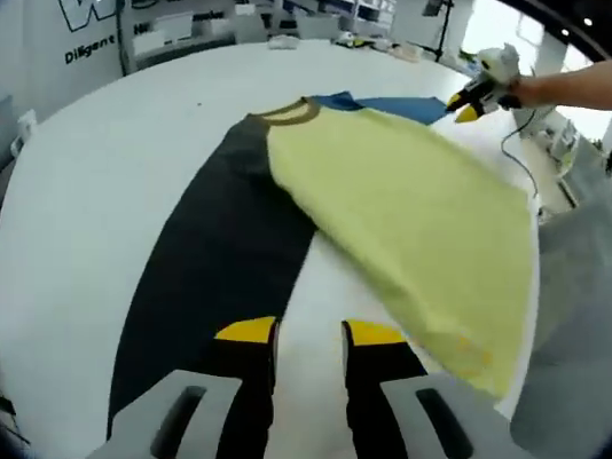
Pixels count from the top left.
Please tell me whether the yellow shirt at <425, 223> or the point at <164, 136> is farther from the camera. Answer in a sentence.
The point at <164, 136> is the more distant one.

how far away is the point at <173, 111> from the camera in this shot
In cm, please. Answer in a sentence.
That's 35.3 cm.

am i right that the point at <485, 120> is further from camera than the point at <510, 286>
yes

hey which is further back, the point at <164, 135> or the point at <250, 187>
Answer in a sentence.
The farther one is the point at <164, 135>.

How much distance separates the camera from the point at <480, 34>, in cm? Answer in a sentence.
The point at <480, 34> sits about 285.6 cm away.

